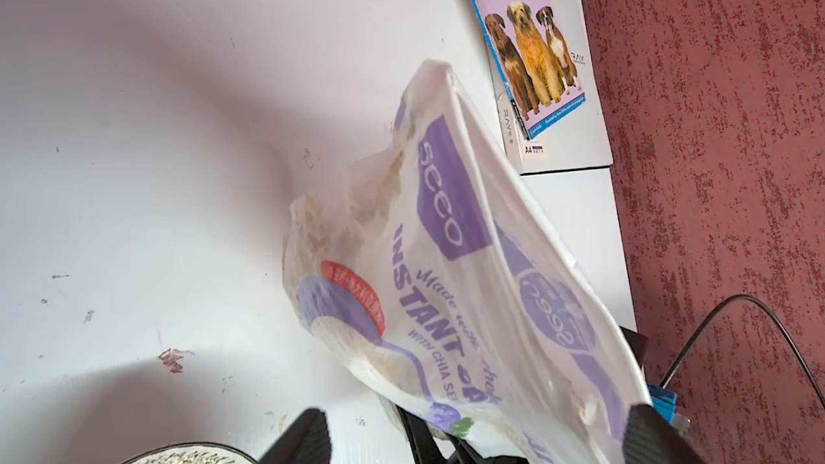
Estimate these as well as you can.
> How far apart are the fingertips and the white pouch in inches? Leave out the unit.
1.4
